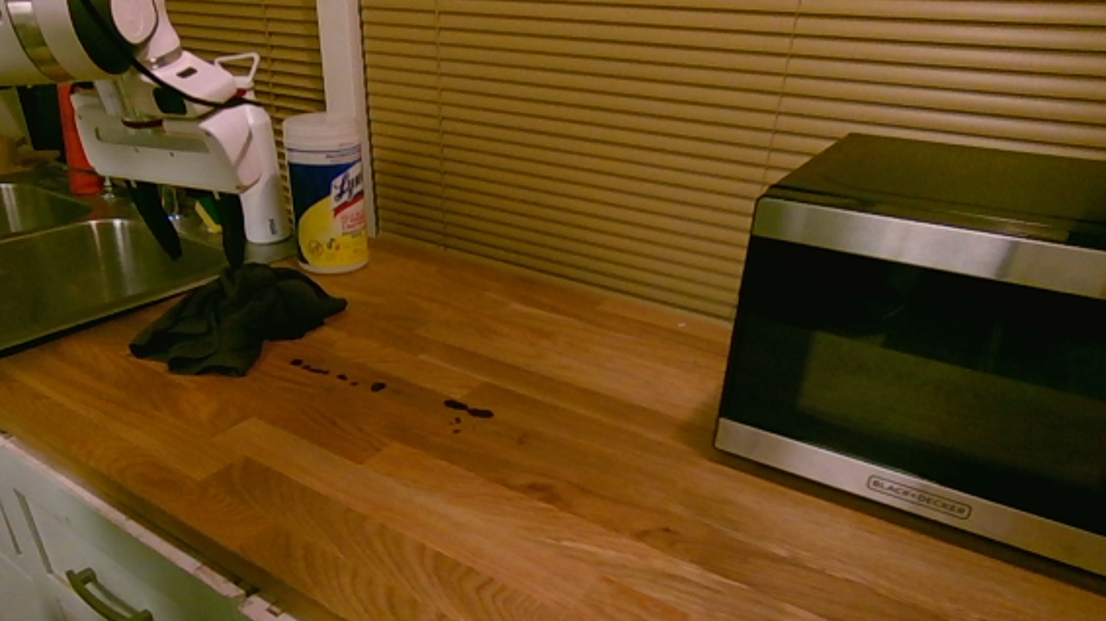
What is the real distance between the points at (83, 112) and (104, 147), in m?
0.04
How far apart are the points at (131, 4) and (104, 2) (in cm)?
3.4
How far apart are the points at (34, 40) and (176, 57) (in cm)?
14.6
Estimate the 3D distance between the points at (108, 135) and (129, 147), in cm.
2.8
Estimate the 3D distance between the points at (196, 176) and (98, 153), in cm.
12.2
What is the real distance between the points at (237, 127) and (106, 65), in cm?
13.4
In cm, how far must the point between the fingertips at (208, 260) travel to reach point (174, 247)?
4.2
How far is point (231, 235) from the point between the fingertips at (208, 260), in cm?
6.9
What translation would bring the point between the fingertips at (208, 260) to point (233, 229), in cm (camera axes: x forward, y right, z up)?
-5.2, 4.5, 2.2
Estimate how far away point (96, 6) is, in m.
0.57
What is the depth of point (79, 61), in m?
0.59
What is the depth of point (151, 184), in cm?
81.0
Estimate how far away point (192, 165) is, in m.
0.74
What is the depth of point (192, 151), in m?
0.73
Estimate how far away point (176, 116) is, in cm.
69.4
